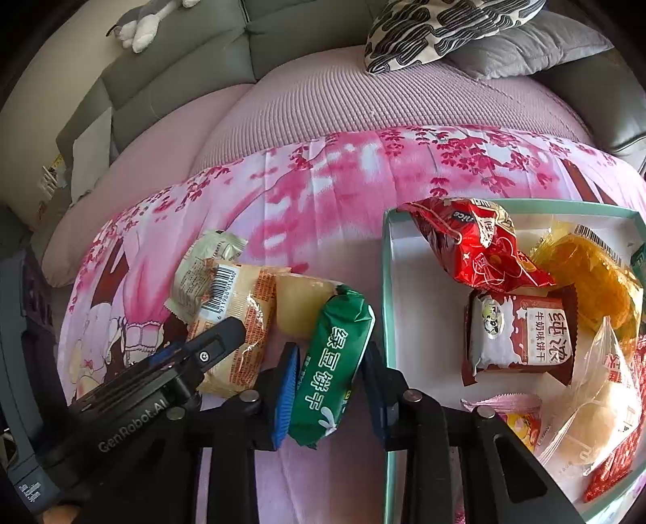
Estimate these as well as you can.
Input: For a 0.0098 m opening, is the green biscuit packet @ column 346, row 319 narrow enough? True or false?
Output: False.
